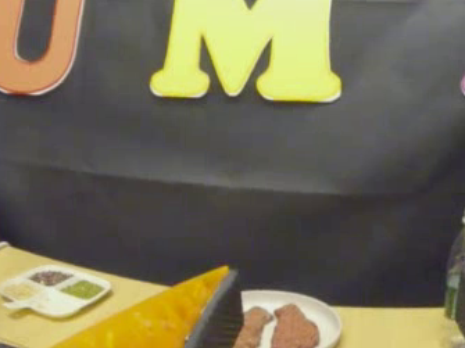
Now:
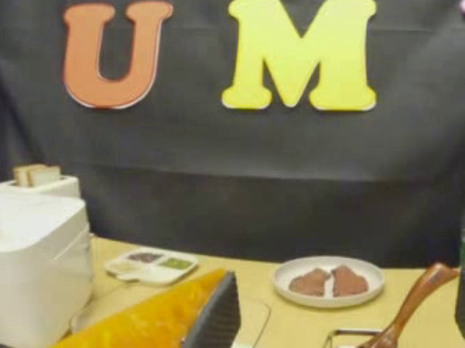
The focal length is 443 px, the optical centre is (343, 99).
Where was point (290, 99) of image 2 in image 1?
[233, 85]
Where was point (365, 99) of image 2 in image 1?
[328, 87]
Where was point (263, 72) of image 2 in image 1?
[200, 52]
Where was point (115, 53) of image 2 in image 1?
[35, 28]
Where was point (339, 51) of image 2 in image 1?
[296, 27]
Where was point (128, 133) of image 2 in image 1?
[46, 125]
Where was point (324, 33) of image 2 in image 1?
[278, 4]
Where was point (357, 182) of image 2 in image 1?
[314, 194]
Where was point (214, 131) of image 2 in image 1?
[142, 124]
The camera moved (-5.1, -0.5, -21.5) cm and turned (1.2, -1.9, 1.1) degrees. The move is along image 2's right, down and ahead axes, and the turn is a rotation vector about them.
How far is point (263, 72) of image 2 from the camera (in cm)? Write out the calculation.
Same point in image 1: (200, 52)
Lens distortion: too large to triangulate
Depth ≈ 98.4 cm
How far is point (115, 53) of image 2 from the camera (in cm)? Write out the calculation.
Same point in image 1: (35, 28)
Lens distortion: too large to triangulate
Depth ≈ 95.9 cm
